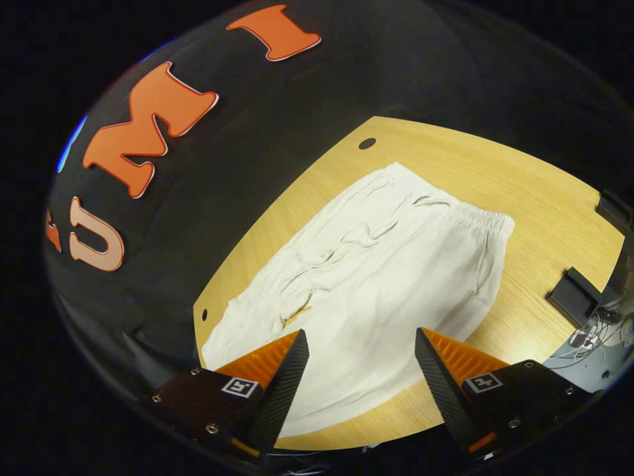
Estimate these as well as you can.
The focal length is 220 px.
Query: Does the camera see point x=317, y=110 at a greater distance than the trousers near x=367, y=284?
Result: yep
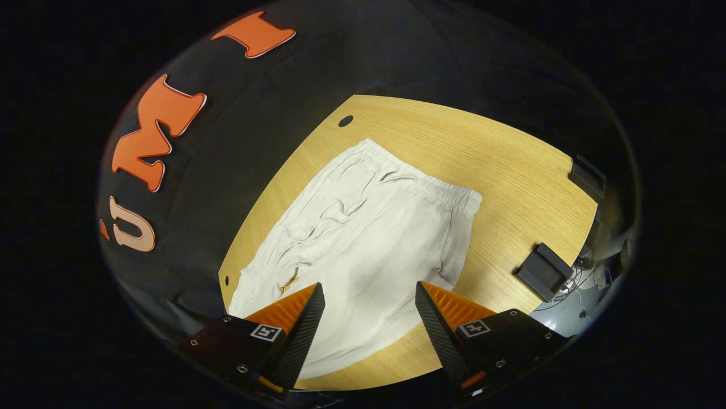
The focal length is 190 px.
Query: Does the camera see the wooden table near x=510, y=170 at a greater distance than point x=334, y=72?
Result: nope
